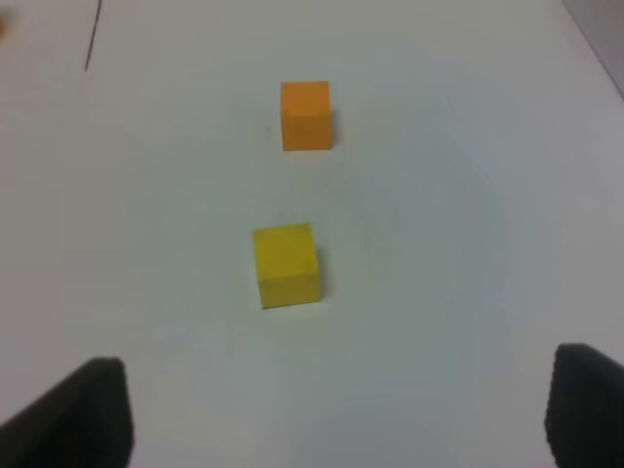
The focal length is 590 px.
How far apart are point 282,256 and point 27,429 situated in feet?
0.974

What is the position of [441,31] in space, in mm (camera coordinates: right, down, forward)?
(131, -209, 616)

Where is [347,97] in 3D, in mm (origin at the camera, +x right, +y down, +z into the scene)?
(31, -128, 550)

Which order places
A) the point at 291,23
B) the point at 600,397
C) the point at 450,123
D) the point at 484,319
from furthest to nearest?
1. the point at 291,23
2. the point at 450,123
3. the point at 484,319
4. the point at 600,397

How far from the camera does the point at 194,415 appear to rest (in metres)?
0.361

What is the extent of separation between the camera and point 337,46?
59.9 centimetres

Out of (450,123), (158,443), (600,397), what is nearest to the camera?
(600,397)

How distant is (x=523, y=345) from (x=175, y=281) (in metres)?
0.241

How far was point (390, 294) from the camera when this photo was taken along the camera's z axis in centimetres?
41.6

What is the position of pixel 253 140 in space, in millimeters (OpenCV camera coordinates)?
(-52, -81, 512)

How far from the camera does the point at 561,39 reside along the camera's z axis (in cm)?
61.0

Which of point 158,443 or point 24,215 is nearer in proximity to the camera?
point 158,443

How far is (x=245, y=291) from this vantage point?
0.417m

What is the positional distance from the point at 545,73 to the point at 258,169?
0.978 ft

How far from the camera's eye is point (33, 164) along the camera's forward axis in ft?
1.606

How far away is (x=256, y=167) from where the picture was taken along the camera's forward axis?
0.493 metres

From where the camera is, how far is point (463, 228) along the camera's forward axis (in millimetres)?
455

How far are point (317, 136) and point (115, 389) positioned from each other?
39.6 cm

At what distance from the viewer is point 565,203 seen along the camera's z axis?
472mm

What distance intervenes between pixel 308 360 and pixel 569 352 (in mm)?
285

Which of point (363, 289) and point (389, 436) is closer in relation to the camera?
point (389, 436)

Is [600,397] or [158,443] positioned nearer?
[600,397]

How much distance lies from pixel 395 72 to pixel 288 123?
0.507 ft
